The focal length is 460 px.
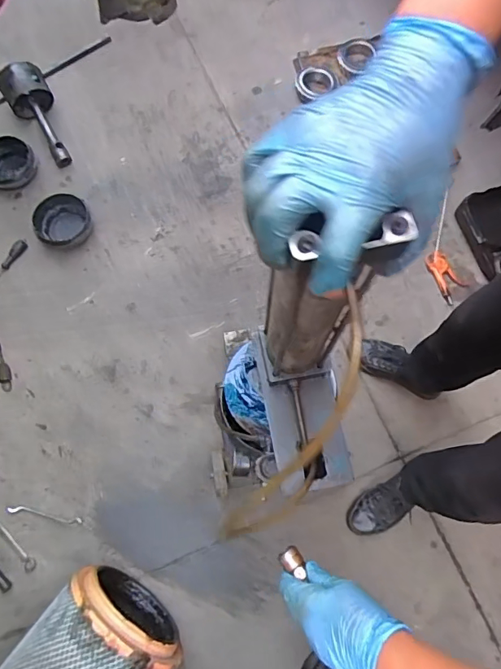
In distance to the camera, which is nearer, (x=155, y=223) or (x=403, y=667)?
(x=403, y=667)

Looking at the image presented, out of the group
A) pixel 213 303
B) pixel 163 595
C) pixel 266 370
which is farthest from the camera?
pixel 213 303

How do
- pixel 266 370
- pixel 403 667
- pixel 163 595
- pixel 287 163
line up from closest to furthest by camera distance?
1. pixel 287 163
2. pixel 403 667
3. pixel 266 370
4. pixel 163 595

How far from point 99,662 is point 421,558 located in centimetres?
74.2

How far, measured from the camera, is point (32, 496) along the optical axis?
1148 mm

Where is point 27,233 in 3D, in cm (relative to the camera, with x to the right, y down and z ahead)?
(-64.1, -28.9, 133.4)

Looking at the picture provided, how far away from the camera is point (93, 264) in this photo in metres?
1.321

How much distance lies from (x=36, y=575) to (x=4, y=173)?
3.638ft

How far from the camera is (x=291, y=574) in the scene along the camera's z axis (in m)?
0.515

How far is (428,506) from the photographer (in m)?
1.042

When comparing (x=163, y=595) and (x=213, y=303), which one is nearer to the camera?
(x=163, y=595)

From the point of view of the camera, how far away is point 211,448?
3.838 ft

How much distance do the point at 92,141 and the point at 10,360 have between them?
0.713m

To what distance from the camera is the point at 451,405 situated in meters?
1.225

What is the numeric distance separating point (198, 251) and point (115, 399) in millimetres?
470

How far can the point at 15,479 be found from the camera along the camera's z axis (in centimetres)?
116.7

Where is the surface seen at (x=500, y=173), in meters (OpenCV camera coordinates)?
(0.752, -0.483, 1.396)

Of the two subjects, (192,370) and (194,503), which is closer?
(194,503)

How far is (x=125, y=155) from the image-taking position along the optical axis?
1.434 metres

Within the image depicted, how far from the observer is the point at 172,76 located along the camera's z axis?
1.530 meters

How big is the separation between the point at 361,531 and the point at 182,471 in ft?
1.498

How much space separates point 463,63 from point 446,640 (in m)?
1.212

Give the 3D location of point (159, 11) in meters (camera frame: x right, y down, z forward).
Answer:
(-0.190, -0.676, 0.973)
